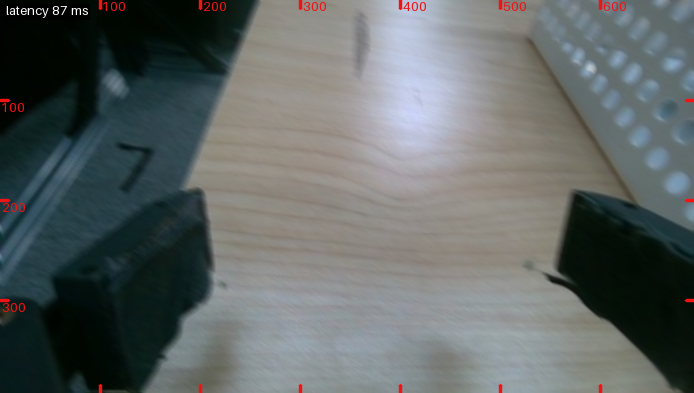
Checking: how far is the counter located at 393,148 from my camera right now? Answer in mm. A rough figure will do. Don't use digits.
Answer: one hundred seventy-one millimetres
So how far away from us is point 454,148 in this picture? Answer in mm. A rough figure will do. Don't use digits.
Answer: one hundred seventy-eight millimetres
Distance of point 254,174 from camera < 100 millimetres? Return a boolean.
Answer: false
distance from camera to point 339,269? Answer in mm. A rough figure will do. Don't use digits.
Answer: one hundred twenty-four millimetres
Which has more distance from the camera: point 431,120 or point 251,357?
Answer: point 431,120
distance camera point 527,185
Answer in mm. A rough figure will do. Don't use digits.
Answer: one hundred sixty-eight millimetres
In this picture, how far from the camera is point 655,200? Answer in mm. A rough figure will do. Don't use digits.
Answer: one hundred fifty-six millimetres
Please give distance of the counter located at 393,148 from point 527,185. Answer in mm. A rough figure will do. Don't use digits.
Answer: sixty-six millimetres
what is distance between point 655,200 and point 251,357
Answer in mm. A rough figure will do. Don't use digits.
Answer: one hundred seventy-nine millimetres
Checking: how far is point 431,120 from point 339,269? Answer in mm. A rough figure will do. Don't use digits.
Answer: one hundred five millimetres
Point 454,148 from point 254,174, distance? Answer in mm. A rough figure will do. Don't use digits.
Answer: ninety-nine millimetres
